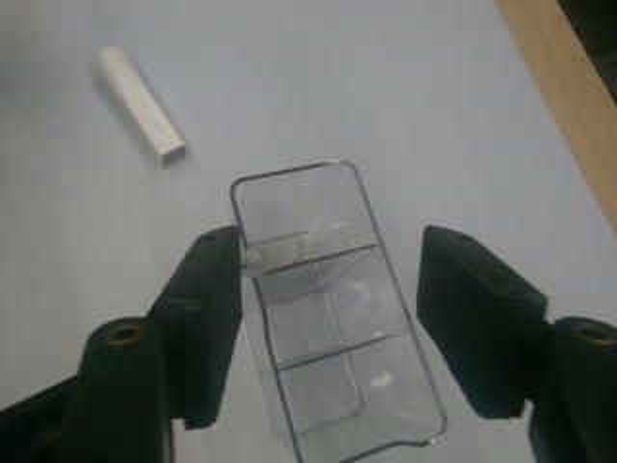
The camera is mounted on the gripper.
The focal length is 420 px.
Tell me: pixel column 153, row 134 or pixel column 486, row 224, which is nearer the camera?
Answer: Pixel column 153, row 134
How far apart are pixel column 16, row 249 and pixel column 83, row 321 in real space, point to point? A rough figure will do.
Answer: 63 millimeters
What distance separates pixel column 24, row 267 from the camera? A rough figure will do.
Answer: 247 millimeters
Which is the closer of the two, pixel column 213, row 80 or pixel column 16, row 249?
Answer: Pixel column 16, row 249
